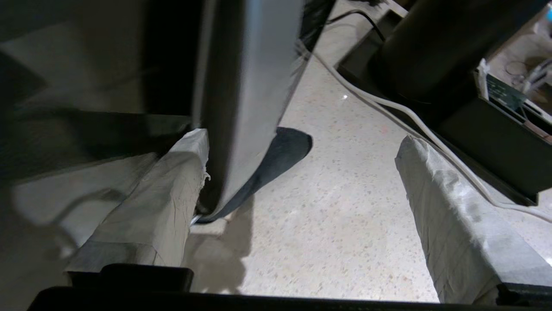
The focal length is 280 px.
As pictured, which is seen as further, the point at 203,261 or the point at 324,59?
the point at 324,59

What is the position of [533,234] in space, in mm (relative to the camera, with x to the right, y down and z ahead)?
(364, 111, 386)

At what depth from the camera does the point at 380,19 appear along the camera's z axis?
52.0 cm

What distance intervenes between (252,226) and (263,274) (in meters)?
0.05

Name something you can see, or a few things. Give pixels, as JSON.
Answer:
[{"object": "curved silver handle", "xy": [254, 87]}]

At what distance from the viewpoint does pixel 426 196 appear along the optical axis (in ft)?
0.34

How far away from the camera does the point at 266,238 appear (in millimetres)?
276

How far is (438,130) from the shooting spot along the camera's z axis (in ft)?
1.33

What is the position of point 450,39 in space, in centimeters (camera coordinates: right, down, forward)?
(22.2, -14.7, 34.8)

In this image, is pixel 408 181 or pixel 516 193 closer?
pixel 408 181

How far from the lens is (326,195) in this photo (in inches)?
12.51

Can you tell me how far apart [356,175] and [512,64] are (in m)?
2.40

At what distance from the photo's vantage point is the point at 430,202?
3.93 inches

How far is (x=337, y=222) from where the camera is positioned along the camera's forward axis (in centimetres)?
30.4

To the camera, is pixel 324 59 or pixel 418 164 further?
pixel 324 59

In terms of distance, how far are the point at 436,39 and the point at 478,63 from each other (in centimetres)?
6.7

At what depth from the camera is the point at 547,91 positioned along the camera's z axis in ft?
5.69

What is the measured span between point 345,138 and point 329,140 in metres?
0.02
